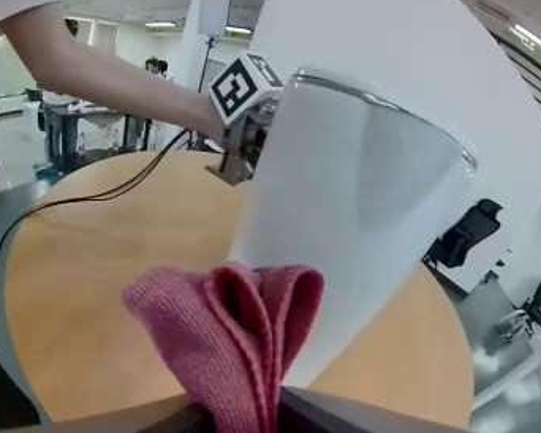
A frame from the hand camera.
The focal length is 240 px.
Give me the depth of the point at (225, 51).
A. 503 cm B. 124 cm C. 1012 cm D. 250 cm
A.
Say the depth of the point at (124, 128).
A. 394 cm B. 185 cm C. 270 cm
C.
depth check: the point at (79, 116) vs the point at (117, 210), which is farther
A. the point at (79, 116) B. the point at (117, 210)
A.
